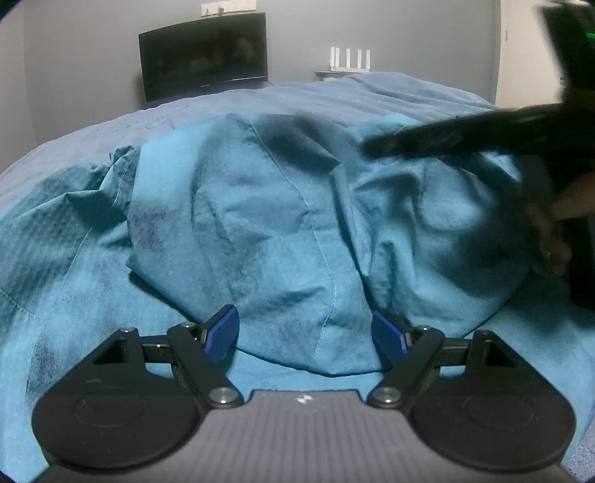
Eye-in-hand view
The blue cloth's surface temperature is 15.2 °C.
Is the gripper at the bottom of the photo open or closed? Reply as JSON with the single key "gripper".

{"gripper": "open"}

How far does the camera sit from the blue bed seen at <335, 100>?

about 629 mm

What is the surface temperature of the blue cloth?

The blue cloth's surface temperature is 15.2 °C.

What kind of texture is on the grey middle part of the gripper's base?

Fine parallel ridges

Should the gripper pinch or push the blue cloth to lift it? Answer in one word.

Pinch

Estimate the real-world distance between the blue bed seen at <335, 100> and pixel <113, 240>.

about 612 mm

